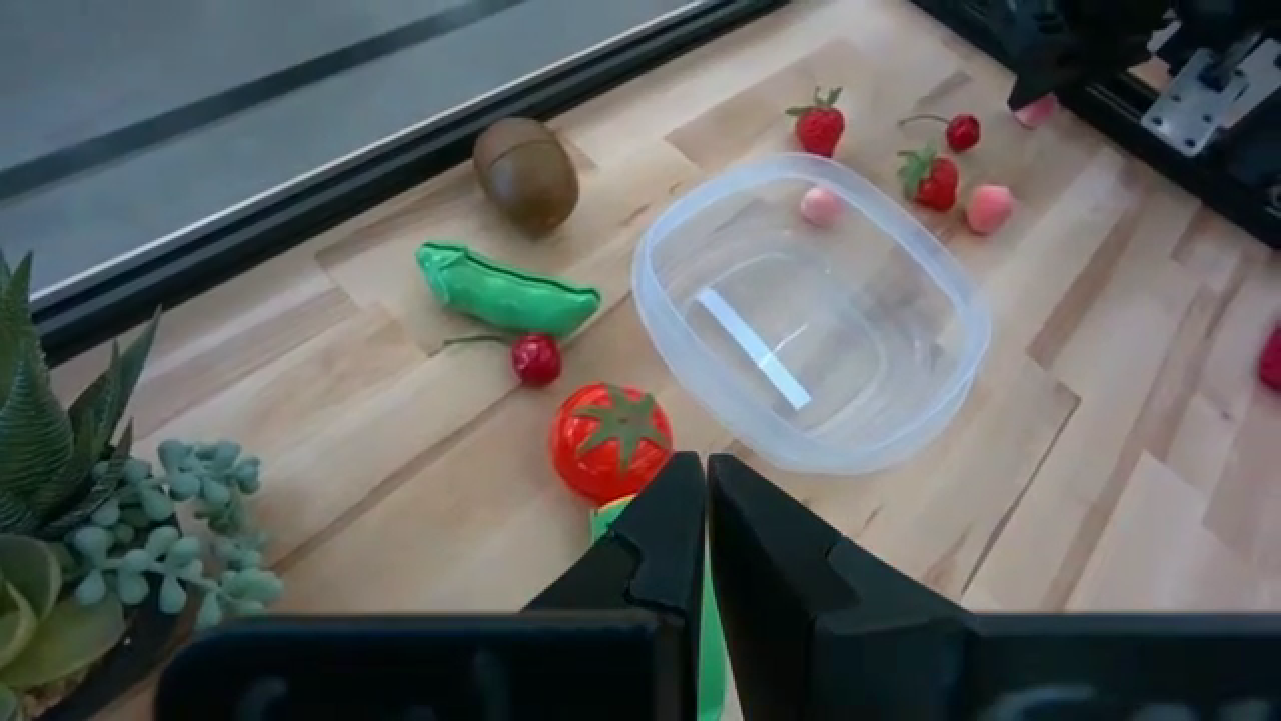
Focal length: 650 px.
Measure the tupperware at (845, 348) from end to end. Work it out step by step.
Actual size ≈ 17.6 cm
Edges: (688, 191), (933, 436)
Size in the image = √((933 − 688)² + (436 − 191)²) = 346 px
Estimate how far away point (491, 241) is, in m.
0.361
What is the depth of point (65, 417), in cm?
18.4
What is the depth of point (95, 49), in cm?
144.1
